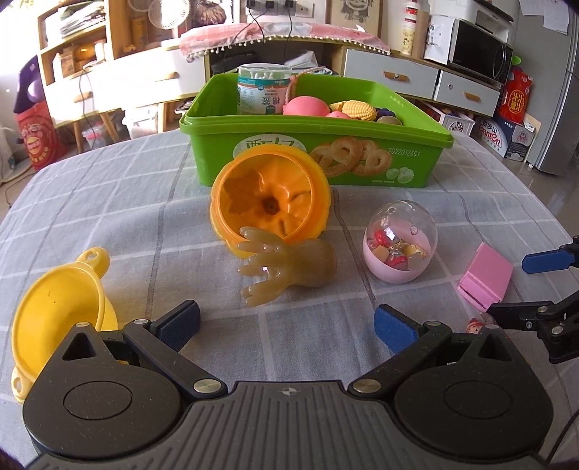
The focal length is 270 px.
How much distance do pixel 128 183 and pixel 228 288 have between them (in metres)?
0.18

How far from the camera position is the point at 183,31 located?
2.872 feet

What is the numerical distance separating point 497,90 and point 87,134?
211.7cm

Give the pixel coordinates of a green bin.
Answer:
(315,159)

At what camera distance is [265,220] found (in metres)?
0.19

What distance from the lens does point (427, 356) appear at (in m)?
0.07

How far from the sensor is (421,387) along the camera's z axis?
0.05 m

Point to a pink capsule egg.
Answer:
(400, 242)

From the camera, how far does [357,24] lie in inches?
37.99

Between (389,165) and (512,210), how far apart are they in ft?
0.63

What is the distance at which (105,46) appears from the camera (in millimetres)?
661

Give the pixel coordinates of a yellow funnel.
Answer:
(58, 311)

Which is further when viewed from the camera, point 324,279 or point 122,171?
point 122,171

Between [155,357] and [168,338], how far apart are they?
35mm

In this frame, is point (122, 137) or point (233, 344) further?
point (122, 137)

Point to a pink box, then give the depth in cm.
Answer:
[487, 277], 16.4 cm

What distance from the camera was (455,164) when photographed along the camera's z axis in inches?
12.40

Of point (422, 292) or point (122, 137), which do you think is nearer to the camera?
point (422, 292)

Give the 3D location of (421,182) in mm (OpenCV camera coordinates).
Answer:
(139, -65, 255)

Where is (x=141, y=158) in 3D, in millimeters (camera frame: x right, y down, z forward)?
(-176, -102, 277)

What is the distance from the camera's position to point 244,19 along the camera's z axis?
0.90m
